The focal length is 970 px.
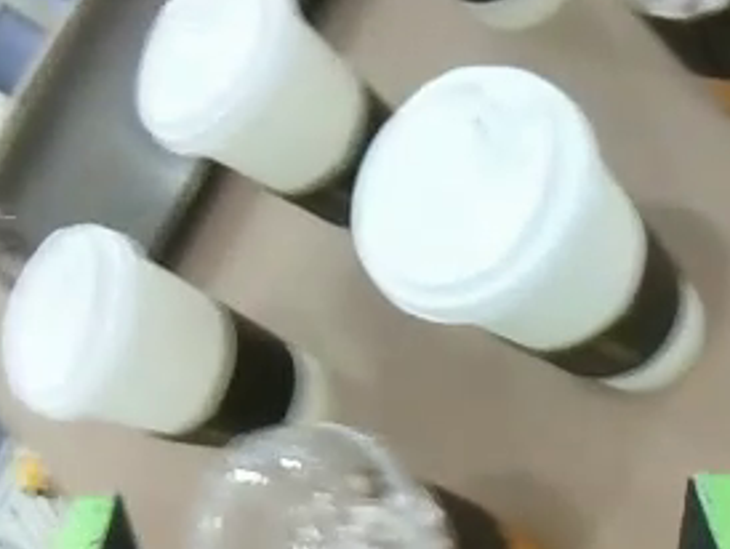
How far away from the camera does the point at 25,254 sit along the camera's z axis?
0.752 meters

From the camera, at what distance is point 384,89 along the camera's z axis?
586mm

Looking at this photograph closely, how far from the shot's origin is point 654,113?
46.6 cm

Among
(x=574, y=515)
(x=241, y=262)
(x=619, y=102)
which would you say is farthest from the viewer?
(x=241, y=262)

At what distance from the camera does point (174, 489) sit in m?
0.581

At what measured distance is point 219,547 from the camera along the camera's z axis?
0.304 meters

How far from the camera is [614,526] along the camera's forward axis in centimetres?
40.6

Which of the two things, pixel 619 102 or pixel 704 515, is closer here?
pixel 704 515

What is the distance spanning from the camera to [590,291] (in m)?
0.323

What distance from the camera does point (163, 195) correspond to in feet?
2.224

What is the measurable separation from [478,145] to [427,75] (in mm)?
272

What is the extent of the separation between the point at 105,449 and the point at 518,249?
1.399 feet

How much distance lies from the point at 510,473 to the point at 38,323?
230 mm

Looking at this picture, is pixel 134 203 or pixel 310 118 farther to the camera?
pixel 134 203

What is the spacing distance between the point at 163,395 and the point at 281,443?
134mm

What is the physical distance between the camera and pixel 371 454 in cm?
31.6

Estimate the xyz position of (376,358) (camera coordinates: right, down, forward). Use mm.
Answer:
(6, 45, 519)

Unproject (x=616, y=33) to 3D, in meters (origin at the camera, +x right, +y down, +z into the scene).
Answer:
(0.134, -0.130, 0.498)

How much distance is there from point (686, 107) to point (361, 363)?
218 millimetres

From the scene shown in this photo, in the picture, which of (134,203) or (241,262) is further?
(134,203)

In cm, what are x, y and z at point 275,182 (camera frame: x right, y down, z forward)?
(-4.3, -4.3, 46.0)

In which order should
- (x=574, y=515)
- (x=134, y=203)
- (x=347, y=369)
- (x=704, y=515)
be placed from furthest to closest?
(x=134, y=203) > (x=347, y=369) > (x=574, y=515) > (x=704, y=515)

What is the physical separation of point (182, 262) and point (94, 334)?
0.242 meters
